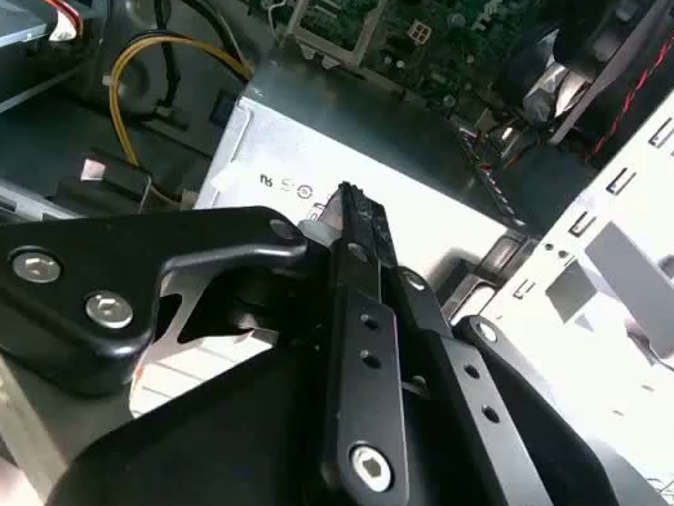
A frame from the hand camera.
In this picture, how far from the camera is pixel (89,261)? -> Maybe 0.080 metres.
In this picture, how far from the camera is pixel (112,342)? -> Maybe 0.069 metres.
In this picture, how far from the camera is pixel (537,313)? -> Maybe 0.457 metres.
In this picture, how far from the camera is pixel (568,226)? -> Maybe 0.215 metres.
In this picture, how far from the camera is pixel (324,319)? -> Maybe 0.099 metres.
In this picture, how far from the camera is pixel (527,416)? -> Maybe 0.104 metres.
